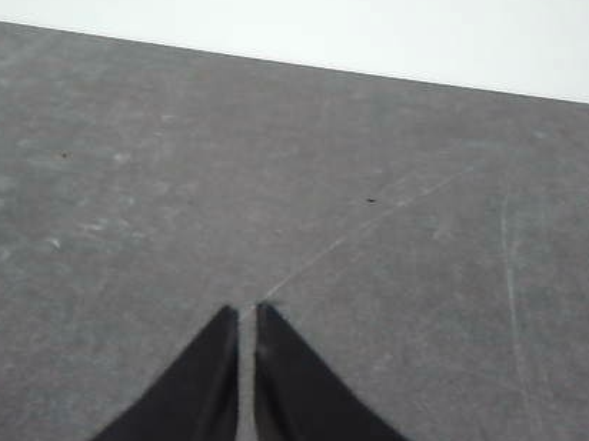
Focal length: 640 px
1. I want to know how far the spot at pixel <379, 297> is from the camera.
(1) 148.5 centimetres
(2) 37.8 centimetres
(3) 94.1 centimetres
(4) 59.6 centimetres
(2)
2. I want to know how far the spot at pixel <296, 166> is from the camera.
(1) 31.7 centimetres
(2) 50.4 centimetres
(2)
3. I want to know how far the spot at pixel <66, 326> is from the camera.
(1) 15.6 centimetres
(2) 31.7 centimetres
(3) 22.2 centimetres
(2)
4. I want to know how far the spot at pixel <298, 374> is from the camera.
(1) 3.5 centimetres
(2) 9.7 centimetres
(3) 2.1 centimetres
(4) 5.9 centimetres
(2)
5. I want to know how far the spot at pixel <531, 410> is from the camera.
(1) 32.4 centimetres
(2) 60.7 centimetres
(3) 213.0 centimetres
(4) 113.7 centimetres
(1)
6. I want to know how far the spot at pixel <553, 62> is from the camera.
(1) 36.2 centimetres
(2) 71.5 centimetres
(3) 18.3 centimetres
(2)
